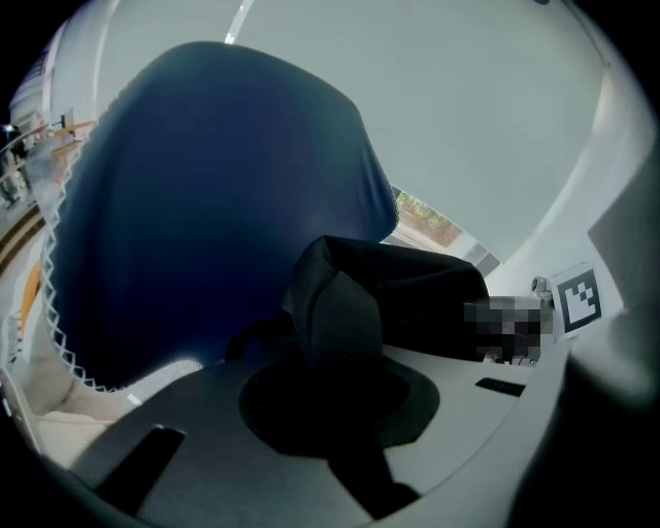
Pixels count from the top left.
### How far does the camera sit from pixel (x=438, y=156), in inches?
17.0 in

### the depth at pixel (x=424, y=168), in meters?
0.471 m

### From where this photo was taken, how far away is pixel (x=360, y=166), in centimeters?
22.0 cm

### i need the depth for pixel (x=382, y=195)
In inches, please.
10.3 in

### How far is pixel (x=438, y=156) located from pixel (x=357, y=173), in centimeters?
47.7 cm

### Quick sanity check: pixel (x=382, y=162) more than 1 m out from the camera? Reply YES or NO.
NO

